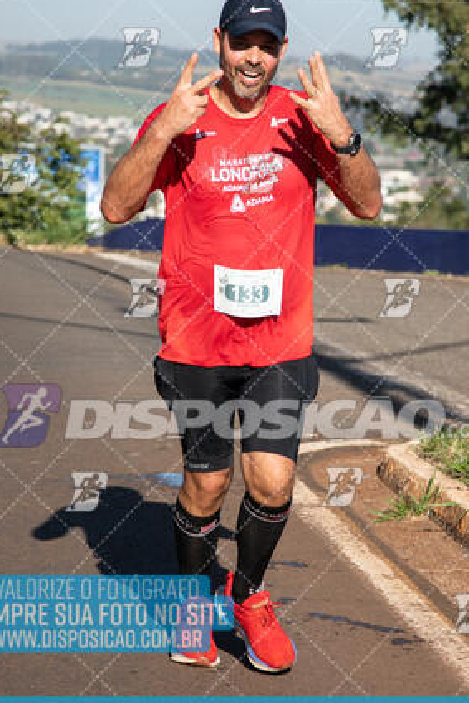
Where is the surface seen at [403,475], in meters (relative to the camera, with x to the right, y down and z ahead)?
(0.87, 0.63, 6.41)

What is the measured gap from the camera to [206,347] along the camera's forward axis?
13.4 feet

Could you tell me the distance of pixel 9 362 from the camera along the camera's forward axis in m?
10.4

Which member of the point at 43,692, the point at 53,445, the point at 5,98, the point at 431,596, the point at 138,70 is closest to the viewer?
the point at 43,692

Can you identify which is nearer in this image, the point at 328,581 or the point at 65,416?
the point at 328,581

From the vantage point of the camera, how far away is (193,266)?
4065 mm

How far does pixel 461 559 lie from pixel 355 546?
1.53 ft

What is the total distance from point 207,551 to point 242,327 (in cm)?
85

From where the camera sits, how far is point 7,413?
328 inches

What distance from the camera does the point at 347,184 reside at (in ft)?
13.0

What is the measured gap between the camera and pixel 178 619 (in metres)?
4.26

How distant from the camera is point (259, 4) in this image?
389cm

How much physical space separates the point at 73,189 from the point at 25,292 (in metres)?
18.6

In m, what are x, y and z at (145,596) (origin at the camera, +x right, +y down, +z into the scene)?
(-0.34, 0.94, 4.82)

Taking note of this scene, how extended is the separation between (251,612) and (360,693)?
1.64 feet

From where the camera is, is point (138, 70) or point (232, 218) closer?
point (232, 218)

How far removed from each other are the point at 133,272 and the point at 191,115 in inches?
628

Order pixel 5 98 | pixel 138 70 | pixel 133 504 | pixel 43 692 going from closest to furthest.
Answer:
pixel 43 692 → pixel 133 504 → pixel 138 70 → pixel 5 98

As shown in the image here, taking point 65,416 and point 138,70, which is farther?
point 138,70

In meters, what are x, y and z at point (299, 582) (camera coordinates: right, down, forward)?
(0.26, 0.92, 4.99)

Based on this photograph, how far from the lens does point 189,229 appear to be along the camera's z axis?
408cm

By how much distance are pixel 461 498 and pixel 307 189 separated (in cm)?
226

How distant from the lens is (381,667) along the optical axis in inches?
163
